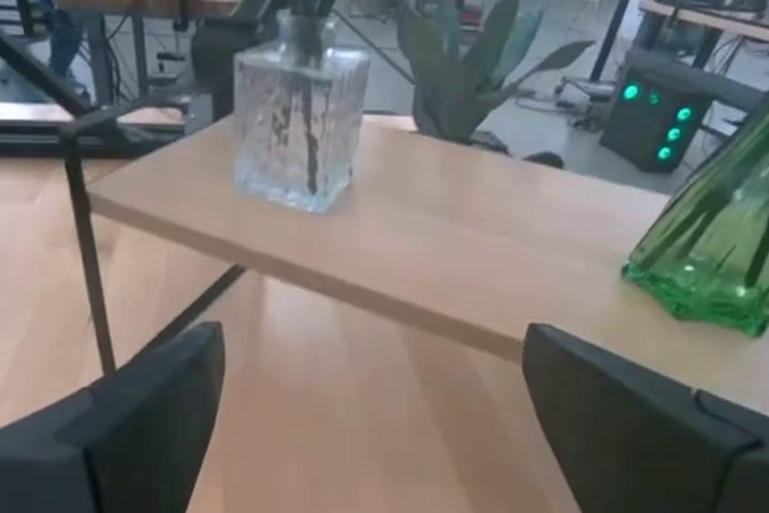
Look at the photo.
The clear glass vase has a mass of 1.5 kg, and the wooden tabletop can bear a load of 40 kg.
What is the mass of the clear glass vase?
1.5 kg

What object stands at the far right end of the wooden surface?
A green glass vase

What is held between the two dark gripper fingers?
Nothing

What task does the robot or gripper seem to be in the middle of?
It seems to be approaching a wooden table with glass vases on it, perhaps to handle one of them.

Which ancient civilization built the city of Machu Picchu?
The Inca

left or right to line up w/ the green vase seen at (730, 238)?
Right.

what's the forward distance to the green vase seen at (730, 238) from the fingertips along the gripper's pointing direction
Roughly 0.107 m.

